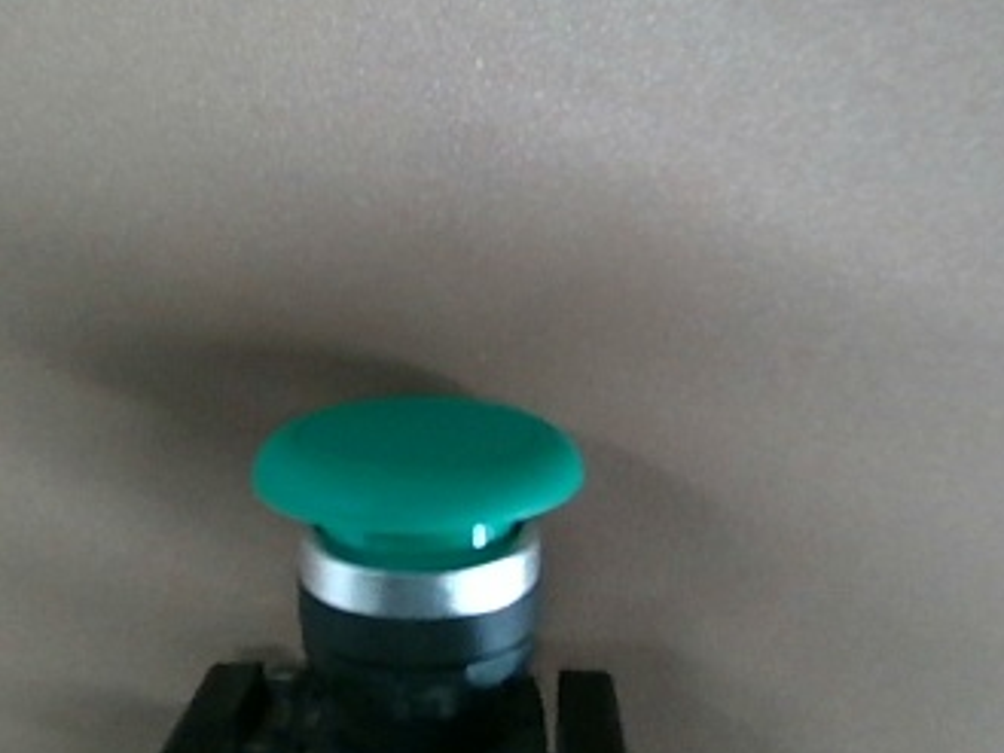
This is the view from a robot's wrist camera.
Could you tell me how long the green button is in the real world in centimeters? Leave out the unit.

3.8

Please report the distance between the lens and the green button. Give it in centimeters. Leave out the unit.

13.2

